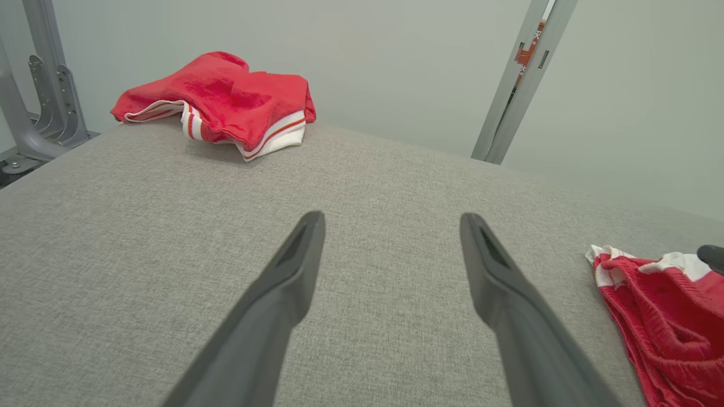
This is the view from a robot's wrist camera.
**Question:** Can you see the garment? Return a boolean.
**Answer:** true

**Question:** How far back from the spot at column 416, row 237 is the spot at column 513, row 25 along the optical axis?
**Answer:** Something like 334 mm.

